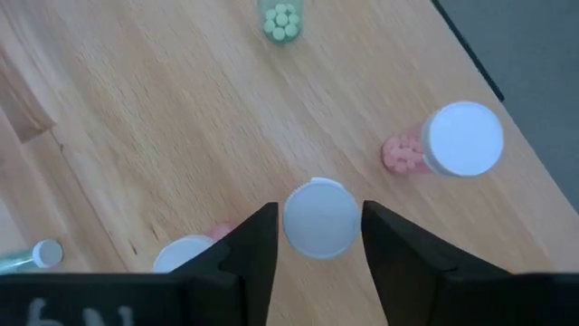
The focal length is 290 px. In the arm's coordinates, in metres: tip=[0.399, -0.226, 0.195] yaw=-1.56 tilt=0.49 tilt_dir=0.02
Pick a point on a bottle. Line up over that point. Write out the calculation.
Bottle: pixel (286, 18)
Where the gripper would land: (321, 214)
Gap right in the picture: about -0.015 m
Gap up in the picture: about 0.103 m
Picture right, in the arm's axes = (cos(yaw), sin(yaw)) = (cos(-1.56), sin(-1.56)) = (0.011, -1.000)
Picture up, in the arm's axes = (-sin(yaw), cos(yaw)) = (1.000, 0.011)
Move = gap right * picture right + gap up * picture up = -0.015 * (0.011, -1.000) + 0.103 * (1.000, 0.011) = (0.103, 0.016) m
New position = tip + move = (0.399, -0.226) + (0.103, 0.016) = (0.502, -0.210) m
Distance to move = sqrt(0.103^2 + 0.016^2) = 0.104 m
Lined up already (within 0.02 m)? 0.104 >= 0.02, so no
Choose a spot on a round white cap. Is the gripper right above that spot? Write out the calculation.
Round white cap: pixel (47, 250)
Where the gripper would land: (321, 214)
Gap right in the picture: about -0.252 m
Gap up in the picture: about -0.042 m
Picture right, in the arm's axes = (cos(yaw), sin(yaw)) = (cos(-1.56), sin(-1.56)) = (0.011, -1.000)
Picture up, in the arm's axes = (-sin(yaw), cos(yaw)) = (1.000, 0.011)
Move = gap right * picture right + gap up * picture up = -0.252 * (0.011, -1.000) + (-0.042) * (1.000, 0.011) = (-0.045, 0.252) m
New position = tip + move = (0.399, -0.226) + (-0.045, 0.252) = (0.354, 0.026) m
Distance to move = sqrt((-0.045)^2 + 0.252^2) = 0.256 m
Lined up (within 0.02 m)? 0.256 >= 0.02, so no
